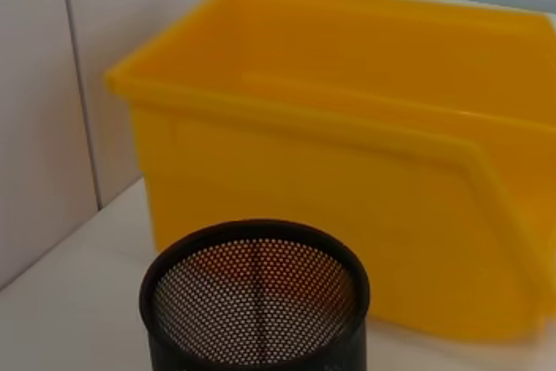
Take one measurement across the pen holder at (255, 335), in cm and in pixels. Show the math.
True size ≈ 7.3 cm
Opposite edges: (147, 333), (365, 333)
Size in the image = 365 - 147 = 218 px
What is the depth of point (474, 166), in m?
0.391
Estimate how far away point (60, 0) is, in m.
0.508
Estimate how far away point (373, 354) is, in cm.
45.3
